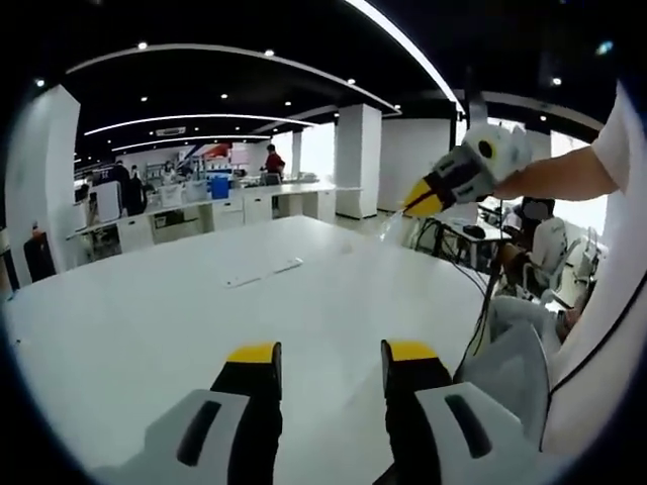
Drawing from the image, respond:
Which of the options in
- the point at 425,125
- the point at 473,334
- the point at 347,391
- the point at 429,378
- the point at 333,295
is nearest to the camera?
the point at 429,378

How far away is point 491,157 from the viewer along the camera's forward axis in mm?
189

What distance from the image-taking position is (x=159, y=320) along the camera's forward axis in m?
0.376

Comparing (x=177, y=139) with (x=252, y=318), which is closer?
(x=252, y=318)

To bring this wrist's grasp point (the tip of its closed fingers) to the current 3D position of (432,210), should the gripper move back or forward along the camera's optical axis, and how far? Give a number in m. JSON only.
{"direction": "forward", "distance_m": 0.112}

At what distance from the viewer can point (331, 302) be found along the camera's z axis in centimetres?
52.9

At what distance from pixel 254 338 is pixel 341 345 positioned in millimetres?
178

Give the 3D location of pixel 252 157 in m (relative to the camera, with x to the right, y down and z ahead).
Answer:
(-2.198, -2.446, 5.497)

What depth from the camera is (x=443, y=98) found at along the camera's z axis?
3.073m

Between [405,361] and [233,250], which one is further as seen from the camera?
[233,250]

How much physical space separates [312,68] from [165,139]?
193.17 inches

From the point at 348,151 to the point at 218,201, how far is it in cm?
294.5

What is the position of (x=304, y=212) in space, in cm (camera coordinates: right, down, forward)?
(-40.1, -49.4, 347.2)

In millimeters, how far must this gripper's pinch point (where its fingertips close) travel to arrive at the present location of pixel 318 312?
383

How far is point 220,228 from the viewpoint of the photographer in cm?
231.5

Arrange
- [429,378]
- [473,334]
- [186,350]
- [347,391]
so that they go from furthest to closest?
[473,334] → [186,350] → [347,391] → [429,378]

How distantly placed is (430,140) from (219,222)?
435.6 cm

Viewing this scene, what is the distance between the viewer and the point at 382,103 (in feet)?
12.220

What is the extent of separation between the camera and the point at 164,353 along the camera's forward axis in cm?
29.5

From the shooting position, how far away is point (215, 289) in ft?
1.790

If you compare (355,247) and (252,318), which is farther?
(355,247)

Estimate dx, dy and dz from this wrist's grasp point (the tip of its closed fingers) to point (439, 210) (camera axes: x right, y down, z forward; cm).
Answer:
(13.6, -9.0, 11.0)

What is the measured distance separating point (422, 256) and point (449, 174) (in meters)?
0.658

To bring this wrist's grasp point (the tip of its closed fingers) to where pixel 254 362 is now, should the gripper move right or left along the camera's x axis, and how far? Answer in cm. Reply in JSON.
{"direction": "left", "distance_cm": 3.0}

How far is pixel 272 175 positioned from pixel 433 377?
157.87 inches

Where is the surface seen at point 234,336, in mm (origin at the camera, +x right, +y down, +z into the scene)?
(-199, 196, 386)

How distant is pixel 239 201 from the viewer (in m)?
2.398
